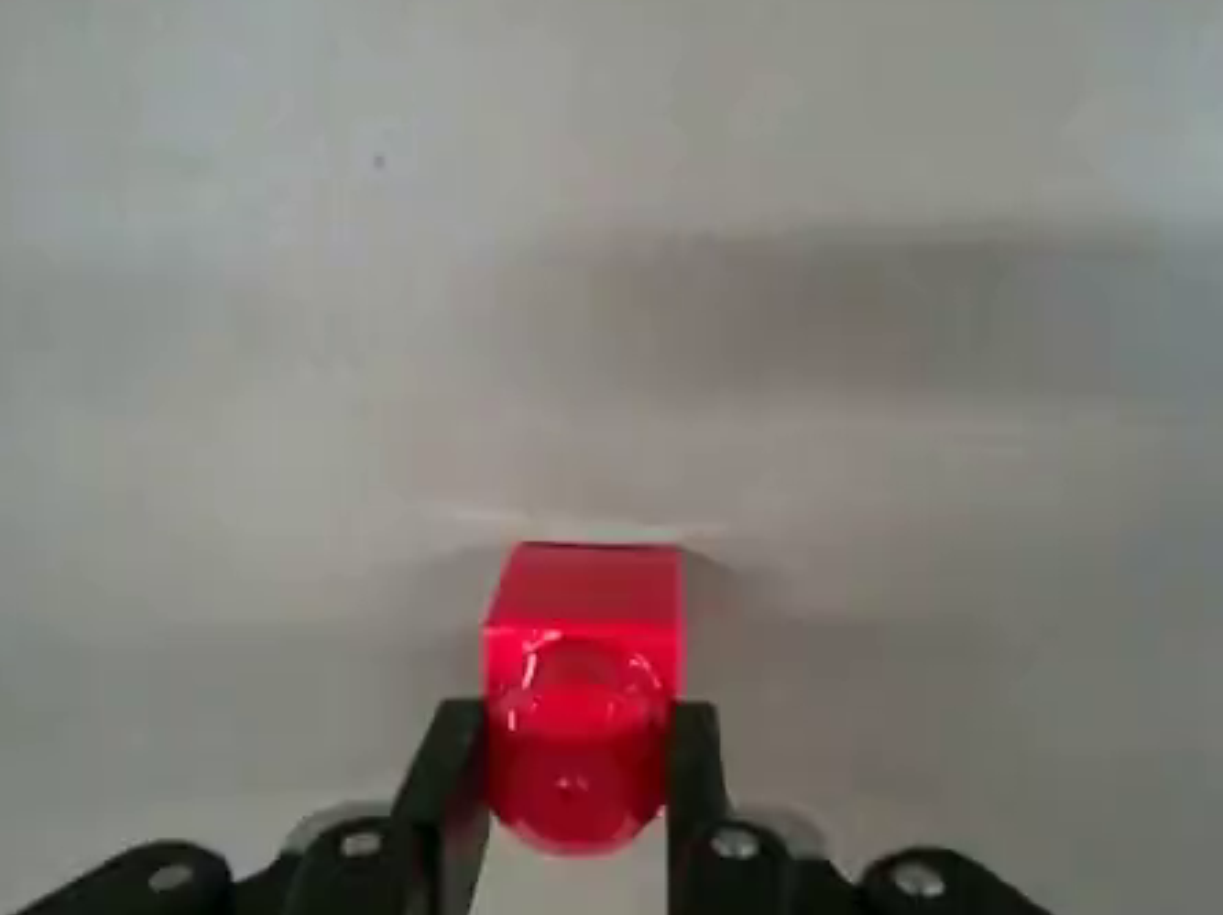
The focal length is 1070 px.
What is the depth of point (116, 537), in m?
0.195
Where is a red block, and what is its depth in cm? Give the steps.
Location: (581, 614)
Opposite edges: (485, 699), (674, 699)
Span in the image = 674 - 485 = 189 px
Actual span ~ 2.7 cm
Distance from the camera = focal length * actual span / span in the image = 1070 * 2.7 / 189 = 15.3 cm
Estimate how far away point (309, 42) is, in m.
0.180
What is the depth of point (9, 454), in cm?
19.4
